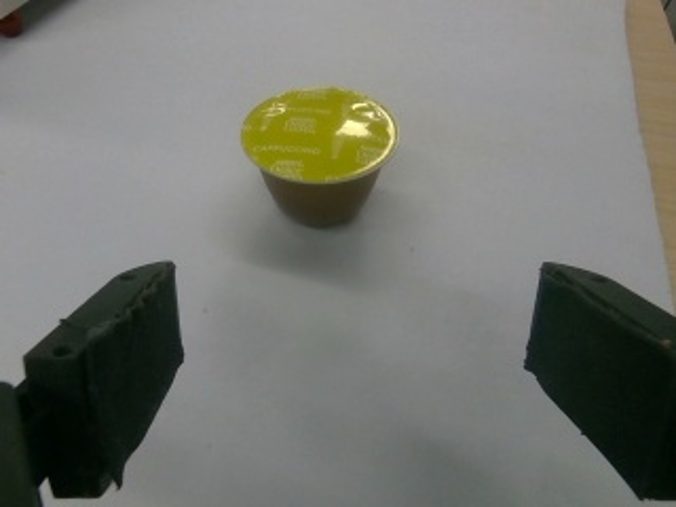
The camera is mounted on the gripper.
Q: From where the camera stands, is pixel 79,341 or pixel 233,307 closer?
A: pixel 79,341
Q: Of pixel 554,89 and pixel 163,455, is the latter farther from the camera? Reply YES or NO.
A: NO
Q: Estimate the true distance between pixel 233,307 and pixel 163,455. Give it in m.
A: approx. 0.050 m
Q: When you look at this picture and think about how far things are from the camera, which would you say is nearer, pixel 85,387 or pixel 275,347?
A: pixel 85,387
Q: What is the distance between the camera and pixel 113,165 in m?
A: approx. 0.197 m
